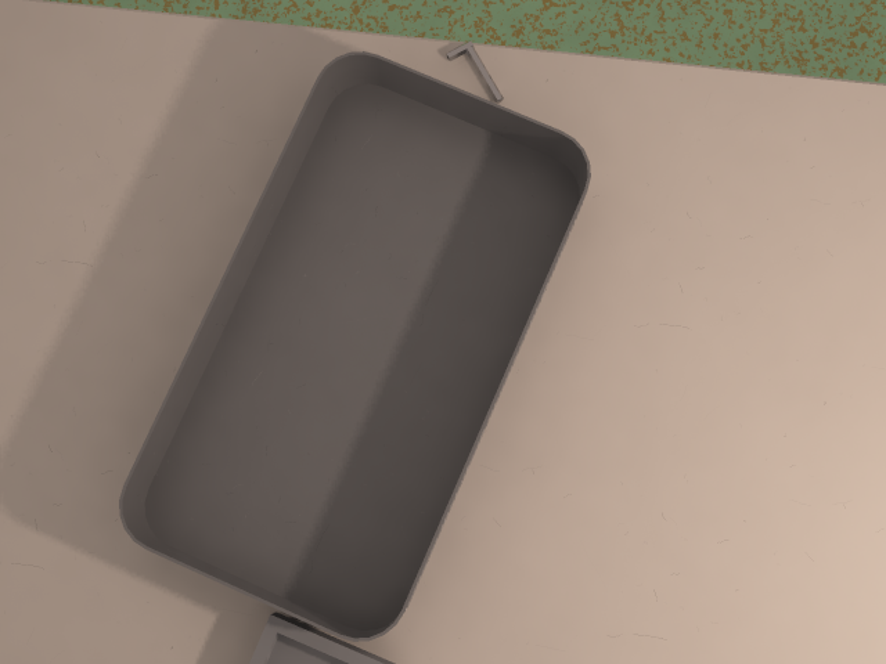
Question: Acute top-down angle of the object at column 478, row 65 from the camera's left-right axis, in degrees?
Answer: 61

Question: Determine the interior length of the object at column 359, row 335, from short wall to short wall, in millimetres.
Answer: 259

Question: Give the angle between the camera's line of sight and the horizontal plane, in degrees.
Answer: 81

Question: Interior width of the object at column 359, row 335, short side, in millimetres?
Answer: 140

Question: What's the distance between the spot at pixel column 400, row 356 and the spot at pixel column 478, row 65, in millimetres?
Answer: 158

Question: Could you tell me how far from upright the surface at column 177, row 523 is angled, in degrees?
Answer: 90

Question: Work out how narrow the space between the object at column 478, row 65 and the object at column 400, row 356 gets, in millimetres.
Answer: 14

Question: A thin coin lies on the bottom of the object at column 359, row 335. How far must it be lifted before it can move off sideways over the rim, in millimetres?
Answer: 41

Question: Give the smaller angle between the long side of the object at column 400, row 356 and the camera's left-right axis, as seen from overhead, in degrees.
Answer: 66

